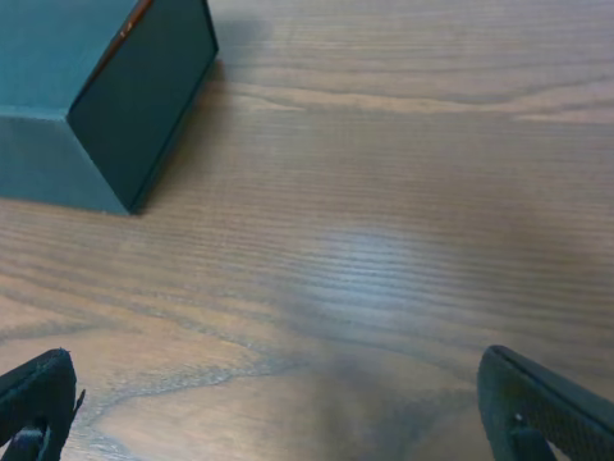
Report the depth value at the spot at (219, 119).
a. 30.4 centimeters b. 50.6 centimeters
a. 30.4 centimeters
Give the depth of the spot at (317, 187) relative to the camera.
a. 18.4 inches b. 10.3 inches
b. 10.3 inches
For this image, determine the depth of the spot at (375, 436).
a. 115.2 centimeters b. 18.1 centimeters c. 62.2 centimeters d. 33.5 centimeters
b. 18.1 centimeters
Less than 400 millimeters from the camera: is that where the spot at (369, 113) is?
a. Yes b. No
a. Yes
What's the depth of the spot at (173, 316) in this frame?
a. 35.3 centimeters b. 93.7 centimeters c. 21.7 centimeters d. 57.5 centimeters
c. 21.7 centimeters
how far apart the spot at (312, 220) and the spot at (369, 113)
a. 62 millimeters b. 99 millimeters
b. 99 millimeters
